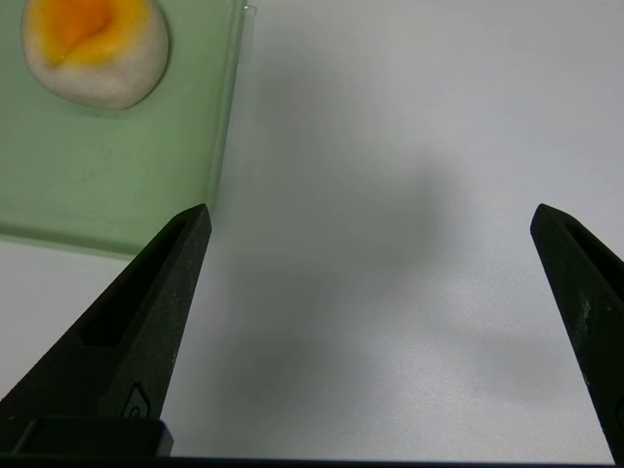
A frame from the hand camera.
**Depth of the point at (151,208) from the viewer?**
around 0.224 m

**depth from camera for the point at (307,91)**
around 0.219 m

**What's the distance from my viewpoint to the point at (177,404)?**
around 0.220 m

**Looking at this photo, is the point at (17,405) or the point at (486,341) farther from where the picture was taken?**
the point at (486,341)

